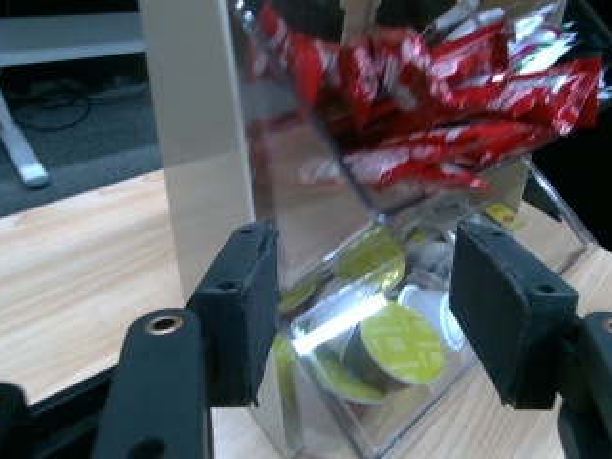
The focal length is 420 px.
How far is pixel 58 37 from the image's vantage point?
1.524 metres

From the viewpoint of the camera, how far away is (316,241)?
0.493 ft

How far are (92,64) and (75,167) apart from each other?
28.40 inches

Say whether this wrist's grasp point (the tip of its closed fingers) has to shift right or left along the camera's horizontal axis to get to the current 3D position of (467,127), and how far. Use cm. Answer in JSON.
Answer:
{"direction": "right", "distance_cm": 4.0}

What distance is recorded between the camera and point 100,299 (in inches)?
12.92

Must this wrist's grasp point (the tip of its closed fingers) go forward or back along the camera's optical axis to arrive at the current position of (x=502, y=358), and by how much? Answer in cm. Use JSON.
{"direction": "back", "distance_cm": 3.6}

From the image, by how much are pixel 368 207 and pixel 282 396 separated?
0.150m

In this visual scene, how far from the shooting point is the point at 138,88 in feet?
6.519

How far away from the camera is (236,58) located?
0.137m

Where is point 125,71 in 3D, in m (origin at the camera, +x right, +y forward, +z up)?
(-0.864, 2.024, 0.757)

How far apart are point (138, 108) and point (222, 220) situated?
6.182 ft

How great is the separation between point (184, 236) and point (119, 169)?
56.22 inches

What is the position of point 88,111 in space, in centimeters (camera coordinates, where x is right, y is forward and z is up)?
(-91.0, 178.1, 49.5)

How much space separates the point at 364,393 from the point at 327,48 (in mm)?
155

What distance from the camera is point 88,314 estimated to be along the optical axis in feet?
1.039

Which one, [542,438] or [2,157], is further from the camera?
[2,157]

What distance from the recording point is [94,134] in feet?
5.442

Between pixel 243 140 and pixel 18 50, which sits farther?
pixel 18 50

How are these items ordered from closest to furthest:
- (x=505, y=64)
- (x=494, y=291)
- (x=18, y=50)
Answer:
(x=494, y=291) < (x=505, y=64) < (x=18, y=50)

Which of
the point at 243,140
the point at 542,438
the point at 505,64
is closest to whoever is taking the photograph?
the point at 243,140

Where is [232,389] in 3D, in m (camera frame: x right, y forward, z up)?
(-0.013, 0.077, -0.029)

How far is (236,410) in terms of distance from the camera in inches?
10.87

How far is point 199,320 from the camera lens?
0.073 m

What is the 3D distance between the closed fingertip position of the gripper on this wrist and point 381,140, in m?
0.048

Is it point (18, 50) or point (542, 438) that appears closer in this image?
point (542, 438)

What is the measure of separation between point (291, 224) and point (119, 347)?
20.7 centimetres

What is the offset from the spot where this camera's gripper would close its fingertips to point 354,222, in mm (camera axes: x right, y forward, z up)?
(0, 14, 10)
